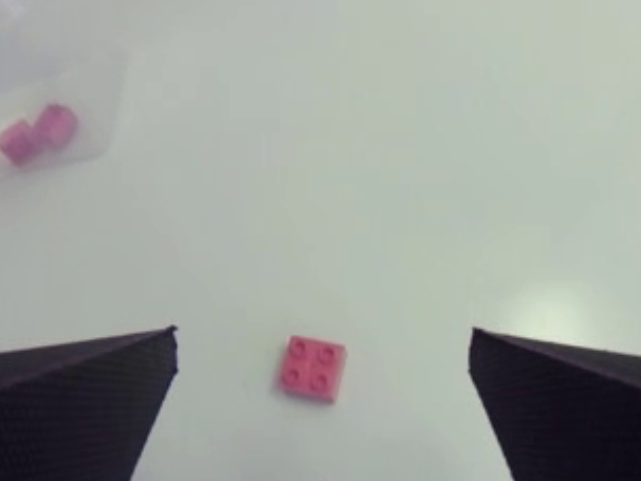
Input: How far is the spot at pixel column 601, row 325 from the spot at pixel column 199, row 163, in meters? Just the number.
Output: 0.308
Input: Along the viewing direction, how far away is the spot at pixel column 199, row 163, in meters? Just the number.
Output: 0.357
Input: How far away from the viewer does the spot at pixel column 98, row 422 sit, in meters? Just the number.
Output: 0.071
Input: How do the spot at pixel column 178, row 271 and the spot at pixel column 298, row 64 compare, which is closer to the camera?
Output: spot at pixel column 178, row 271
